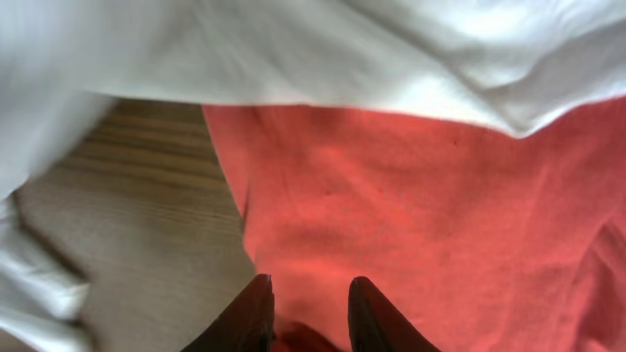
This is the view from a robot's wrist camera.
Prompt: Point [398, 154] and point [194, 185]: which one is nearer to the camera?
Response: Point [398, 154]

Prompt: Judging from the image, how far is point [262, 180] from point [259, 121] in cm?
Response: 2.8 cm

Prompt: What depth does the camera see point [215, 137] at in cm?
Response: 15.2 cm

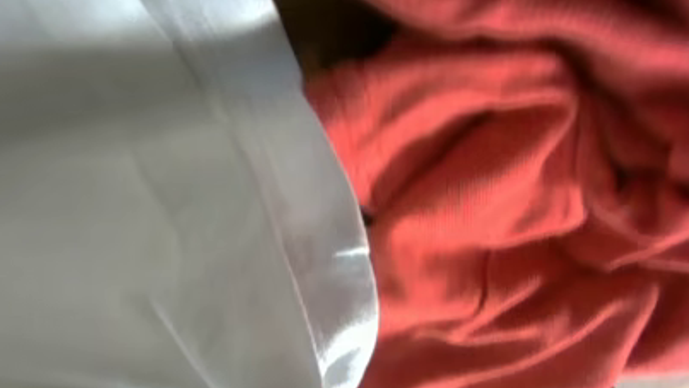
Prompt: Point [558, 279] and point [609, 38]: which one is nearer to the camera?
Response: Point [609, 38]

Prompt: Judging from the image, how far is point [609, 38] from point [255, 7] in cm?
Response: 6.7 cm

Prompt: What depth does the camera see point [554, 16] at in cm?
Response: 10.9 cm

